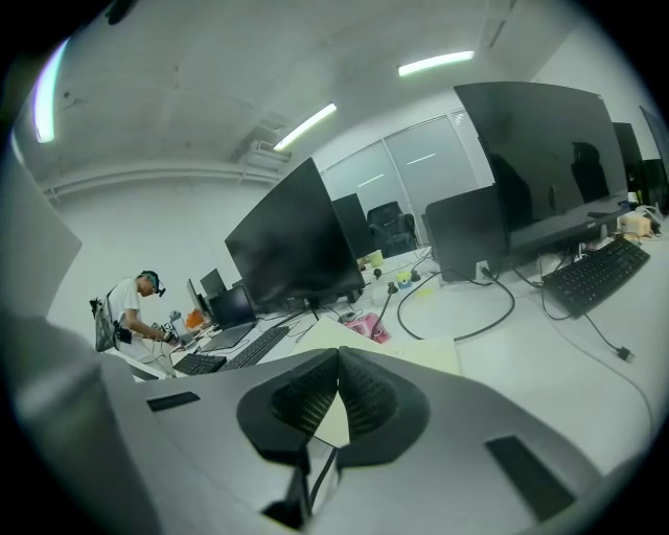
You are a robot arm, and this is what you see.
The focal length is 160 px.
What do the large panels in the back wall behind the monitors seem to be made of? Glass
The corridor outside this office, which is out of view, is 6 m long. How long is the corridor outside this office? The corridor is 6 m long.
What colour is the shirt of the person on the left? The person's shirt is white.
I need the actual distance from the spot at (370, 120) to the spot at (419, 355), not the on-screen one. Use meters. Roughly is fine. 3.6 m
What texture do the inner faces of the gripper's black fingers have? Small raised bumps or ridges
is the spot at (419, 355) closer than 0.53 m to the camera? yes
